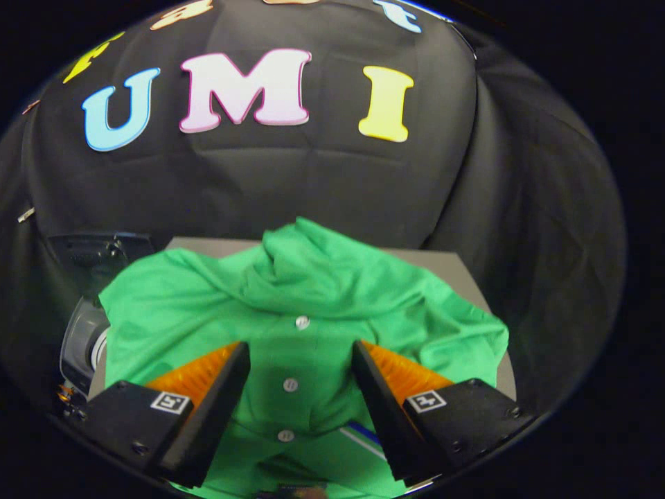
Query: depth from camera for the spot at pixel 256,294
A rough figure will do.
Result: 17 cm.
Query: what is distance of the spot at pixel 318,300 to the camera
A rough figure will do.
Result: 17 cm.
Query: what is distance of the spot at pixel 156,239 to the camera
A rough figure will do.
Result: 61 cm.
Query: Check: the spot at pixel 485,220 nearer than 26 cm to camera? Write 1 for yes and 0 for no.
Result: 0
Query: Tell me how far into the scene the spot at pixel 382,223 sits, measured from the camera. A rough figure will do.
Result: 77 cm.
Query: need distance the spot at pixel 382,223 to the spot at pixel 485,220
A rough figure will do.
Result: 37 cm.
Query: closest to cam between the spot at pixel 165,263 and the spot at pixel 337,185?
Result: The spot at pixel 165,263.
